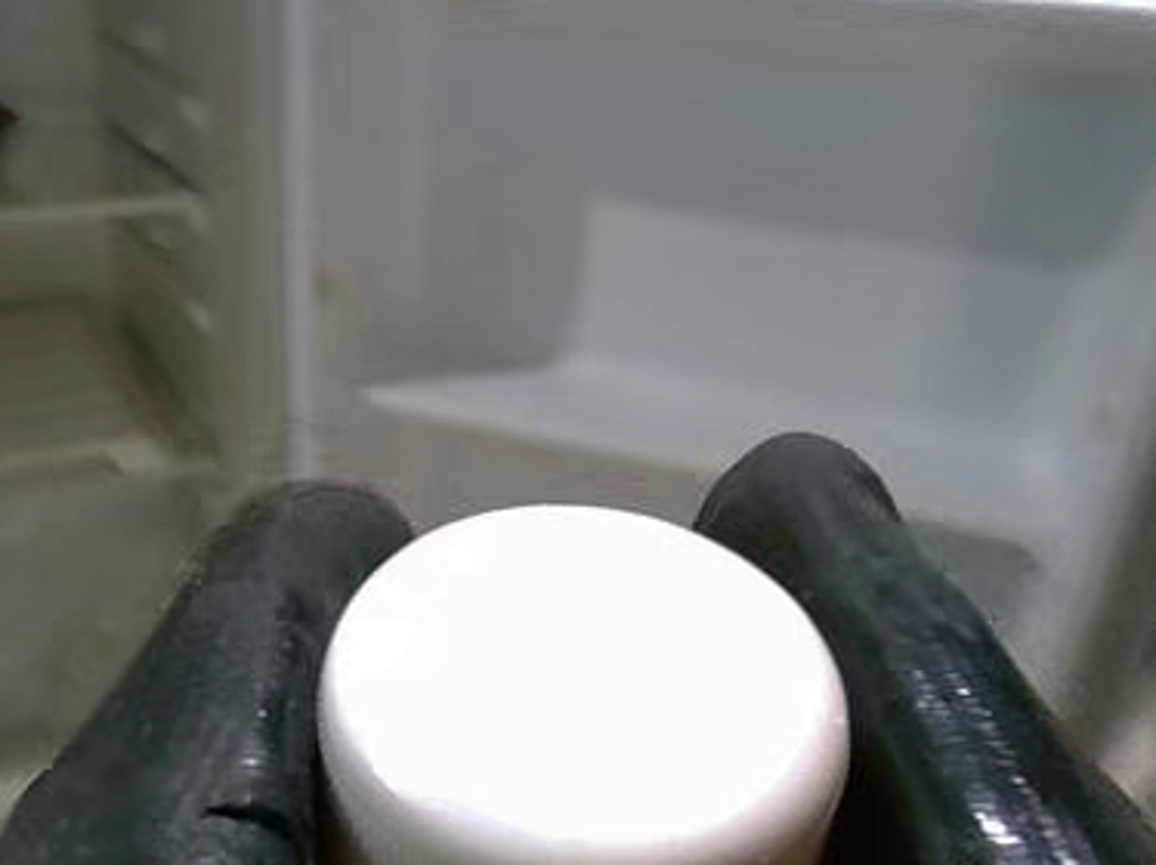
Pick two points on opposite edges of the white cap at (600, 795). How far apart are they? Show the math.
True size ~ 2.6 cm
Edge pixels: (332, 795), (836, 795)
Apparent size = 836 - 332 = 504 px
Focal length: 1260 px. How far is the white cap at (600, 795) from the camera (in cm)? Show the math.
Depth = focal length * true size / apparent size = 1260 * 2.6 / 504 = 6.5 cm
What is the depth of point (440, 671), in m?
0.067
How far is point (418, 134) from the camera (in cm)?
57.1
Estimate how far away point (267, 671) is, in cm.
6.8
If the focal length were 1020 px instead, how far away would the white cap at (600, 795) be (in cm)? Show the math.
Depth = focal length * true size / apparent size = 1020 * 2.6 / 504 = 5.3 cm
